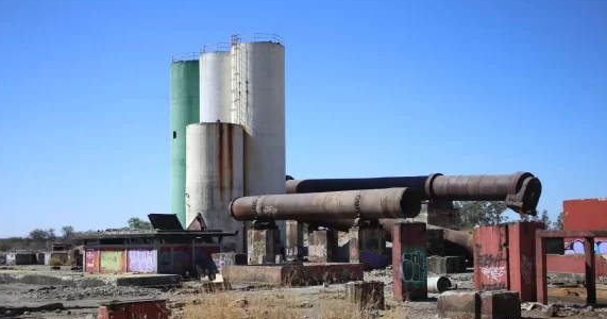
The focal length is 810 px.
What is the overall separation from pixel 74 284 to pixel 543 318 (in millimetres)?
22298

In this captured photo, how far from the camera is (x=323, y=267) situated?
3165cm

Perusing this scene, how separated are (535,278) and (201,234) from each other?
22955 millimetres

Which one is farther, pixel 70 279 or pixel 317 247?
pixel 317 247

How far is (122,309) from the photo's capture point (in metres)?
14.1

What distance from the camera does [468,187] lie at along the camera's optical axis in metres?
44.0

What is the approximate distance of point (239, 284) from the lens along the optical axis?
30486 mm

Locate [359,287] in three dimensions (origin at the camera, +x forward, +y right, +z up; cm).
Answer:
(1920, 134, -305)

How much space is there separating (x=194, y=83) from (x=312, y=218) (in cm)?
2373

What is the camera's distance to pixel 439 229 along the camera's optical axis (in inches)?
1563

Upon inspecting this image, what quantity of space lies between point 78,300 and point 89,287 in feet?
20.2

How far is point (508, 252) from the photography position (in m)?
20.7

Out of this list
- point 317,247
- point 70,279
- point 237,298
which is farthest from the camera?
point 317,247

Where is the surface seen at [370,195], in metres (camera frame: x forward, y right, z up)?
(38.24, 3.18, -1.69)

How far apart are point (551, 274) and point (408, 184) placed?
16865 millimetres

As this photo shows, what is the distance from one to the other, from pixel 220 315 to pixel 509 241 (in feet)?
35.8

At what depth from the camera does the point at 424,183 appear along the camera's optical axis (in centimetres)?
4639

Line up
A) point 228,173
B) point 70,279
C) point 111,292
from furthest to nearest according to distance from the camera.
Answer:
point 228,173 → point 70,279 → point 111,292

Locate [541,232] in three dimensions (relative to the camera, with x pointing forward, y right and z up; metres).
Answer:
(20.03, 5.93, -1.81)

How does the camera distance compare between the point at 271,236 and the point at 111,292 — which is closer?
the point at 111,292

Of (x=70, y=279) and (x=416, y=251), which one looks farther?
(x=70, y=279)

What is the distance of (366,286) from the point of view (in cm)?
1931

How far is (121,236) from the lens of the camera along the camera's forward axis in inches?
1591
